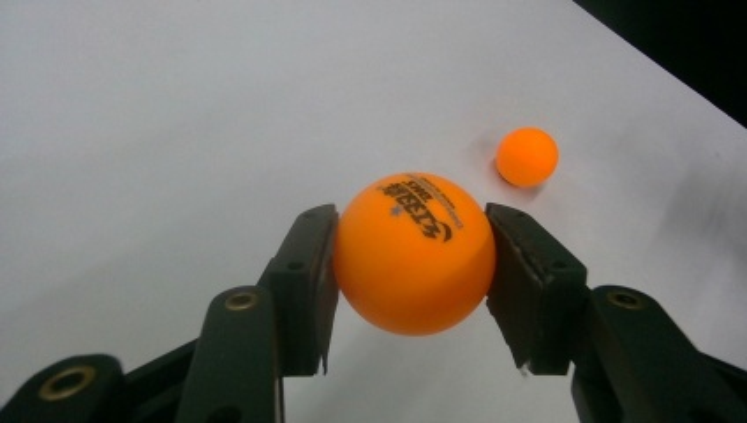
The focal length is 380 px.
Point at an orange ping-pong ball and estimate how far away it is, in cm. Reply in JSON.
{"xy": [413, 258], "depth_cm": 6.9}
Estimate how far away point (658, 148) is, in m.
0.34
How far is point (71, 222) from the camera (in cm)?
17.9
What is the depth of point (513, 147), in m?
0.25
